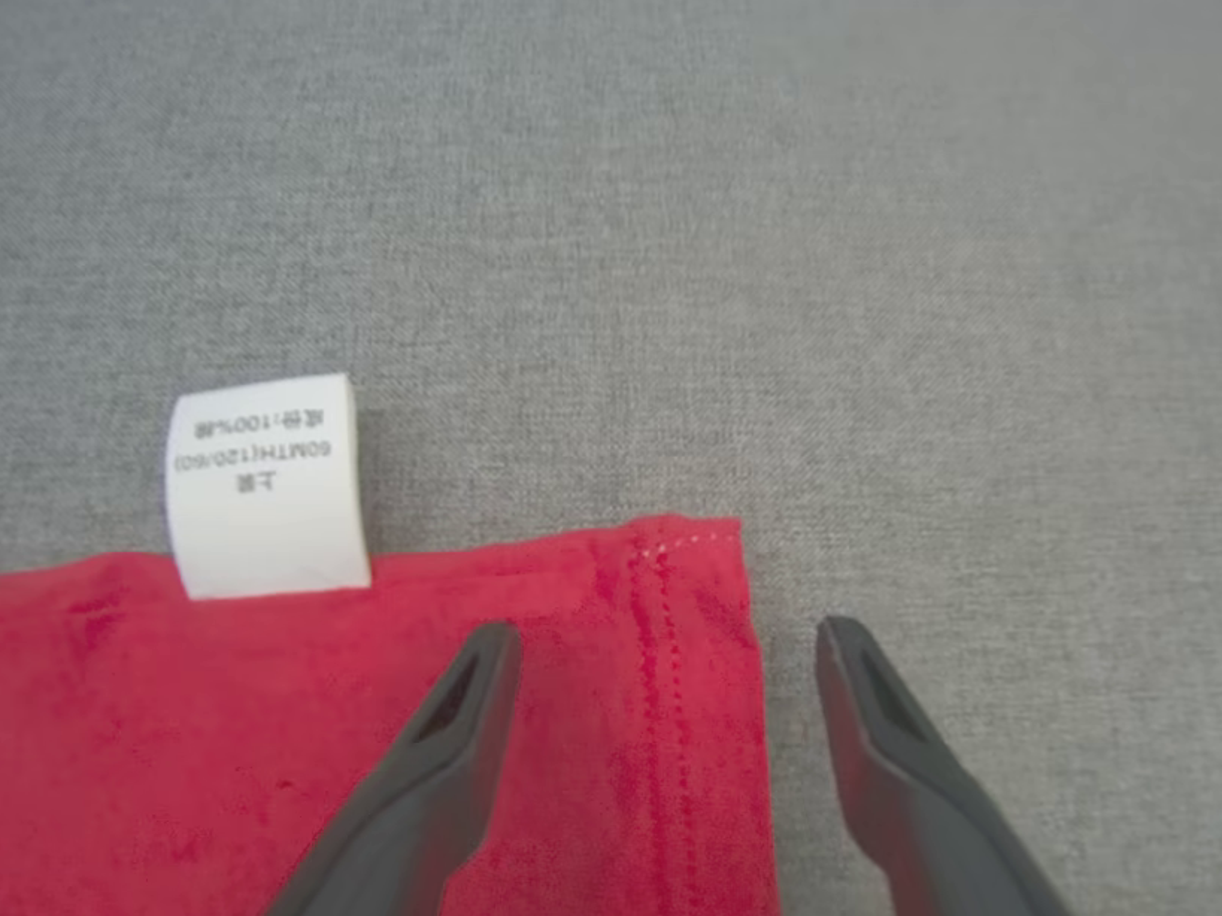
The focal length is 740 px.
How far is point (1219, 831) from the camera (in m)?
0.120
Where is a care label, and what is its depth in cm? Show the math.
Location: (263, 446)
Opposite edges: (253, 384), (272, 592)
Size in the image = √((272 − 253)² + (592 − 384)²) = 209 px
Real size ≈ 3.1 cm
Depth = focal length × real size ÷ size in the image = 740 × 3.1 ÷ 209 = 11.0 cm
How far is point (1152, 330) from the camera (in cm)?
14.8
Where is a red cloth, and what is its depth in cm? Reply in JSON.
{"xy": [38, 760], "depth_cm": 10.5}
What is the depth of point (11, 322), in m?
0.131
